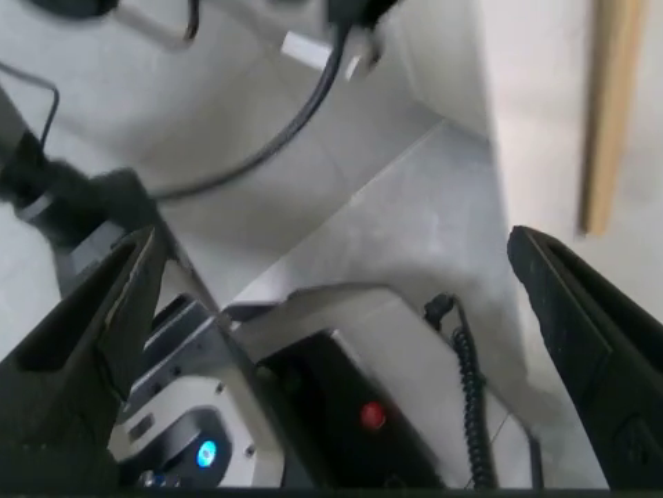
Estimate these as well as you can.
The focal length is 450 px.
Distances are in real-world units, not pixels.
The spot at <21, 235> and the spot at <136, 22> are 412 mm apart.
The additional distance from the camera to the spot at <334, 170>, beyond the spot at <130, 130>, is 260 mm.
Of the pair the spot at <136, 22> and the spot at <413, 370>, the one farther out is the spot at <413, 370>.
The range from the camera to the spot at <272, 216> is 943 mm.
Measured in 3D, the distance from the spot at <272, 216> to the spot at <334, 170> is 161 mm.
Relative to the camera, the spot at <21, 235> sits at a depth of 731 mm.
The spot at <369, 316> is at a depth of 774 mm.
Between the spot at <369, 316> and the spot at <130, 130>, the distance is 489 mm.
